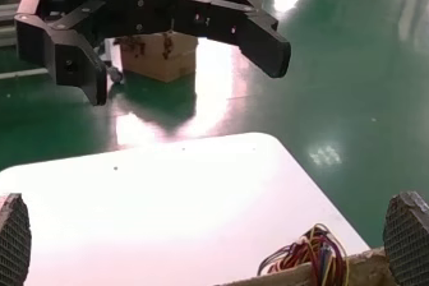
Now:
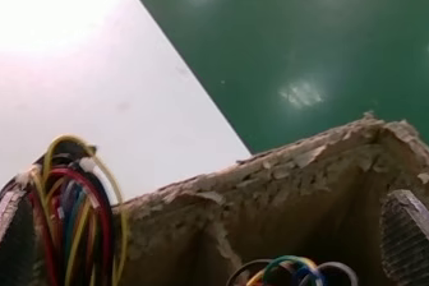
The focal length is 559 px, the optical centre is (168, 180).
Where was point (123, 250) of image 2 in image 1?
[344, 280]
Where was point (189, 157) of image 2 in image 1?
hidden
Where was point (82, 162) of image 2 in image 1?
[327, 235]
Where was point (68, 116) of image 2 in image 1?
[254, 246]
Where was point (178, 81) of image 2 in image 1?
[334, 223]
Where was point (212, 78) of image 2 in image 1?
hidden
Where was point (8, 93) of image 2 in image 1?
[210, 228]
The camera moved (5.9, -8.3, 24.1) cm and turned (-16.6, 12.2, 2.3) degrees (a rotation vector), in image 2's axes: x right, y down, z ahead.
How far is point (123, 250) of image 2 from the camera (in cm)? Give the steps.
Match in image 1: (344, 280)
Lens distortion: small
Without the rotation = (344, 280) rotated by (16.6, -12.2, -2.3) degrees = (219, 111)
Disparity in y = 111 - 250 = -139 px
Pixels from centre = 111 - 180 = -69 px
Depth = (focal length * move down - pixels from centre * move ahead) / disparity = (559 * (-8.3) - (-69) * 24.1) / (-139) = (-4639.7 - (-1662.9)) / (-139) = -2976.8 / (-139) = 21.4 cm
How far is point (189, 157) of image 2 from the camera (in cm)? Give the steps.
Match in image 1: hidden, so can't triangulate
Depth by eye: about 60.3 cm
